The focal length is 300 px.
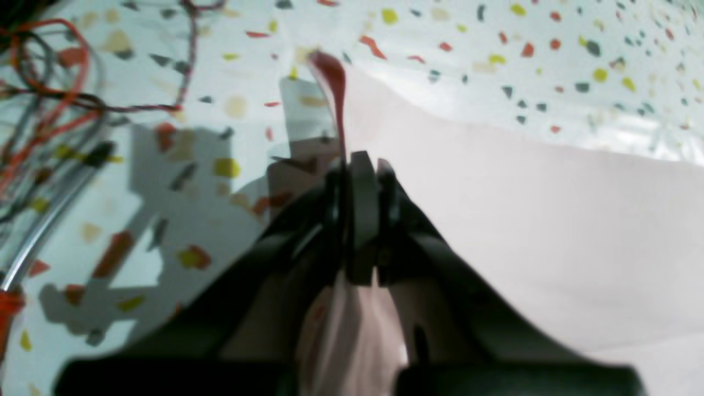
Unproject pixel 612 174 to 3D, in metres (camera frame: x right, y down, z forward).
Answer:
(0.163, -0.017, 0.189)

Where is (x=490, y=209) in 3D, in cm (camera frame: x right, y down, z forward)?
(7.5, 0.5, 16.9)

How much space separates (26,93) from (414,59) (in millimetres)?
199

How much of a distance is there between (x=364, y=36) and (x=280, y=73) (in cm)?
5.8

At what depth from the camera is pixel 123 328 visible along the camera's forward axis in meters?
0.124

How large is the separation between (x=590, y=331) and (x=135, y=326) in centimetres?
22.7

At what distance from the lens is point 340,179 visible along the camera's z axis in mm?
100

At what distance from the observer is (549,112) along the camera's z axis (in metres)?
0.192

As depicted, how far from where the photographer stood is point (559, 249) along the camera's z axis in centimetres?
17.2

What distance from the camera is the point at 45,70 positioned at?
143mm

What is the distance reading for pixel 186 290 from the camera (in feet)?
0.432

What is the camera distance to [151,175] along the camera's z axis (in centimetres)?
14.1

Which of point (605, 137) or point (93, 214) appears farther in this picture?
point (605, 137)

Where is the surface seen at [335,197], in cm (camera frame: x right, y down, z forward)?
(-0.7, -0.1, 9.2)

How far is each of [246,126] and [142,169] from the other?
5.2 cm

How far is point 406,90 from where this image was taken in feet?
0.583

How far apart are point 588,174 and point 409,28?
0.145 metres

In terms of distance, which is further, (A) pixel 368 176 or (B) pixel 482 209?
(B) pixel 482 209

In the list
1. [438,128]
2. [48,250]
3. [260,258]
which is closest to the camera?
[260,258]

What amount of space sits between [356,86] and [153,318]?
0.151 meters

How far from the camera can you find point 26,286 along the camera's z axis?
121 millimetres

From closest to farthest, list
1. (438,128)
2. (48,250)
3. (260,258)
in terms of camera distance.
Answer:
(260,258) < (48,250) < (438,128)
